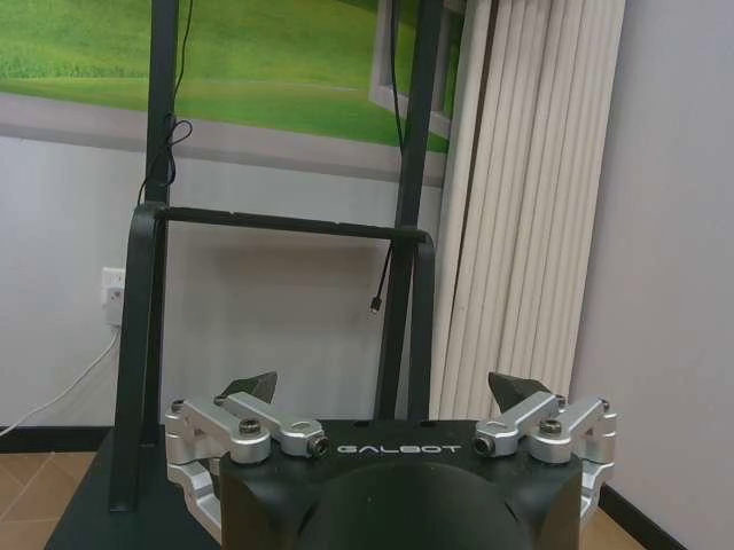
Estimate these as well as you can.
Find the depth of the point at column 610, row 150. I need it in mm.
Its depth is about 1063 mm.
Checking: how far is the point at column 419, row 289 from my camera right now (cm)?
88.5 cm.
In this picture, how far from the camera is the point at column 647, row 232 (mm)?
About 958 mm.
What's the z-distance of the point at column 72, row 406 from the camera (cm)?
About 101.8 cm.
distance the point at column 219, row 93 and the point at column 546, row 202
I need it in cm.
It's about 77.2 cm.
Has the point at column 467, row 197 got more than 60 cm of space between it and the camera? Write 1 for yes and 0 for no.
1
